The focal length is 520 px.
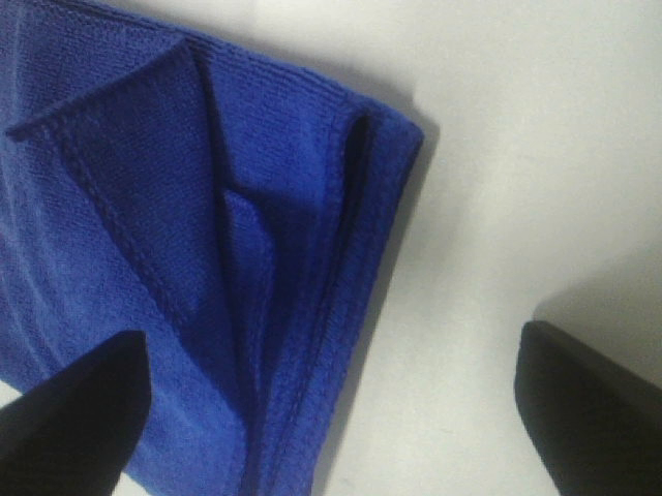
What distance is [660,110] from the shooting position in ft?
0.36

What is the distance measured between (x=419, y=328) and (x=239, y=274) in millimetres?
53

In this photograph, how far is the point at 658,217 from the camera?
0.11m

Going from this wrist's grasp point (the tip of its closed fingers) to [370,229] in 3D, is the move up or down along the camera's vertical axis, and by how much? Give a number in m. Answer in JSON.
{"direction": "up", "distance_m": 0.031}

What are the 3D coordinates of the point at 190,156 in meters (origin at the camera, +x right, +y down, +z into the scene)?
(-0.039, -0.021, 0.145)

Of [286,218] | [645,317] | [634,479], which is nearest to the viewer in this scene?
[634,479]

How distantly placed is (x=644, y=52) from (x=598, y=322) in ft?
0.20

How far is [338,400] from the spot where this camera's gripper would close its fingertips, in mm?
47

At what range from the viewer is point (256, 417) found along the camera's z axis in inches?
6.07

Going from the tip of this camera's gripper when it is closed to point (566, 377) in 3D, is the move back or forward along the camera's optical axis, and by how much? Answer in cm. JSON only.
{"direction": "back", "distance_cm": 2.0}

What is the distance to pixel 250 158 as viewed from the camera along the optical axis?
0.14 meters

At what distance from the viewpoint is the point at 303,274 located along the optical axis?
0.14 metres

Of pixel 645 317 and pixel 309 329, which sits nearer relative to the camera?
pixel 645 317

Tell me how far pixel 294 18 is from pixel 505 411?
12.1 centimetres

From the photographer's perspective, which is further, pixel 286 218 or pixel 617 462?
pixel 286 218

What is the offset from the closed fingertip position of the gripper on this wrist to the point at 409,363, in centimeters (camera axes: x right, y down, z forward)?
(2.2, 0.7, 2.7)

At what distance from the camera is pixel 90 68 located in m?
0.15

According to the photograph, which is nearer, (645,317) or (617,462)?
(617,462)

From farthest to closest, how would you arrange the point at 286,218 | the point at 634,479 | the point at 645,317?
the point at 286,218, the point at 645,317, the point at 634,479

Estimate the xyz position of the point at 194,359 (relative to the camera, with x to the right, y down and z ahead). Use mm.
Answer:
(-39, 37, 149)

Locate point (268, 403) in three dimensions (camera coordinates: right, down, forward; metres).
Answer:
(-0.019, 0.051, 0.153)

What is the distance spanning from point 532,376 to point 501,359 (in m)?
0.02

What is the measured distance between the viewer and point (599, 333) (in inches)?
4.80

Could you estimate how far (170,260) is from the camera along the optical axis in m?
0.15

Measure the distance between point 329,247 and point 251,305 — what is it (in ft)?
0.10

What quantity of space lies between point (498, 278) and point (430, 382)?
0.04m

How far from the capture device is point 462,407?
5.60 inches
